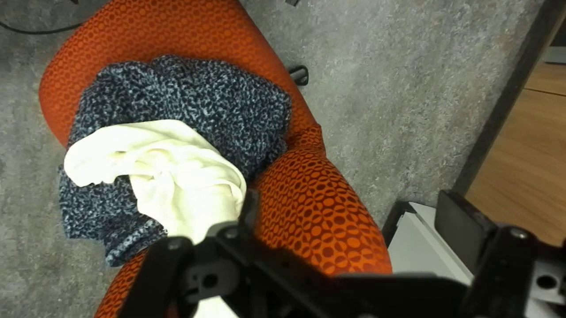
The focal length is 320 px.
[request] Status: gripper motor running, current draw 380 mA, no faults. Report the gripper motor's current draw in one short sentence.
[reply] The gripper motor is drawing 380 mA.
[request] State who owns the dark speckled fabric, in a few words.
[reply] Can't tell from the photo.
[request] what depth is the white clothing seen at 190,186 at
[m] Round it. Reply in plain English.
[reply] Estimated at 0.55 meters.
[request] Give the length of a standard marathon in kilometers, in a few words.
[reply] About 42.2 kilometers.
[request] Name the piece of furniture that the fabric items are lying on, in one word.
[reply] Chair
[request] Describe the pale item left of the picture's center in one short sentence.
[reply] It is a crumpled cream-white piece of fabric.
